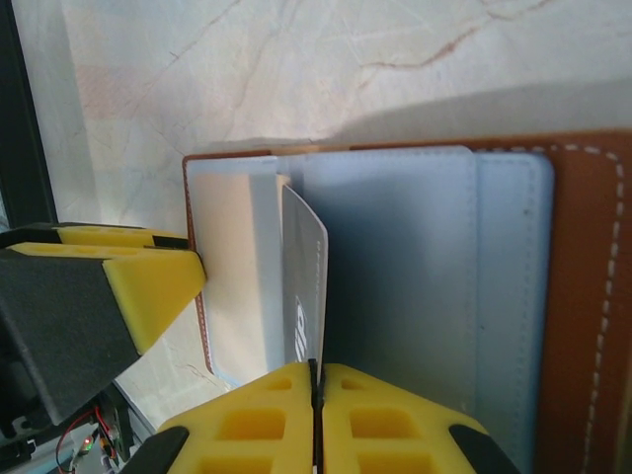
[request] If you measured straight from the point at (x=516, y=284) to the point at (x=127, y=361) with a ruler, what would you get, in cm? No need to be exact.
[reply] That's roughly 12cm.
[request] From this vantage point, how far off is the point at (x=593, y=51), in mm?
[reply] Depth: 65mm.
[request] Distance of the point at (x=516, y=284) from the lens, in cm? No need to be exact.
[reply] Approximately 8cm.
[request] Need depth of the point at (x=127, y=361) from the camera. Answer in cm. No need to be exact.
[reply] I'd estimate 13cm.
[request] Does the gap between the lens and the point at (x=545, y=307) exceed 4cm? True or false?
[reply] true
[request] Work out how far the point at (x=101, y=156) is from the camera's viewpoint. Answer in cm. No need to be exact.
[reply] Estimated at 27cm.
